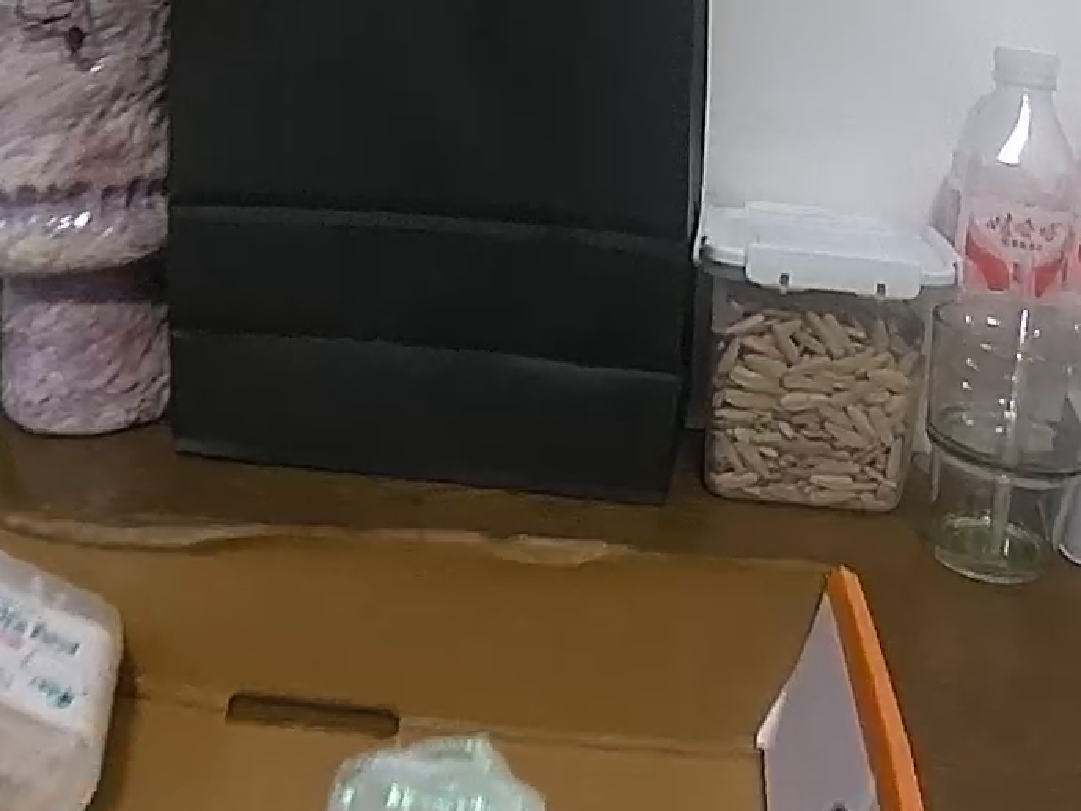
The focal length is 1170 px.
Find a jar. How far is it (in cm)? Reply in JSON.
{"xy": [820, 304], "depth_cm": 51.2}
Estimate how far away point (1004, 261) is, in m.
0.53
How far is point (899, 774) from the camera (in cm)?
25.5
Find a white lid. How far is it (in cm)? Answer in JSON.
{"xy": [769, 241], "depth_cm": 51.2}
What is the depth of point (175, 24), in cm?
51.6
